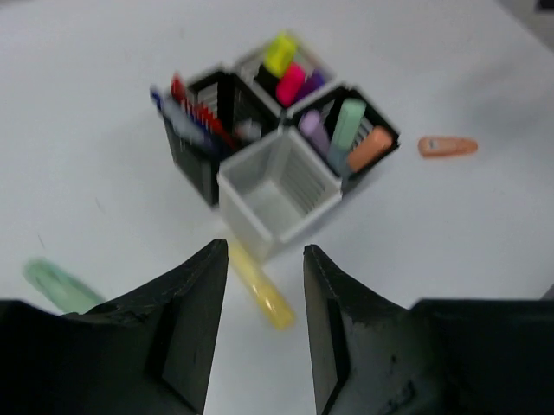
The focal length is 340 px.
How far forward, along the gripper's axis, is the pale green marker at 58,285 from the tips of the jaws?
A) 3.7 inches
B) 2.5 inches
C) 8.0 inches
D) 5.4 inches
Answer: B) 2.5 inches
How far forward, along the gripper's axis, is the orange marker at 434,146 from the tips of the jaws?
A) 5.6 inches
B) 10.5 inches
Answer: B) 10.5 inches
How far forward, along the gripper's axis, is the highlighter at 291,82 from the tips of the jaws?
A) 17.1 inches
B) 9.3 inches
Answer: B) 9.3 inches
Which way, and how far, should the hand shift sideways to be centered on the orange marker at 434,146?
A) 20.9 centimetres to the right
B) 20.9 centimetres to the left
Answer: A) 20.9 centimetres to the right
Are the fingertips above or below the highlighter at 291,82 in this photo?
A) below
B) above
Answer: A) below
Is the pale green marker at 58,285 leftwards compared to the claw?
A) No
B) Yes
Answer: B) Yes
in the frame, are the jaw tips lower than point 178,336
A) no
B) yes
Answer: A) no
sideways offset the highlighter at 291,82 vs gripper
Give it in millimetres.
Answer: 18 millimetres to the right.
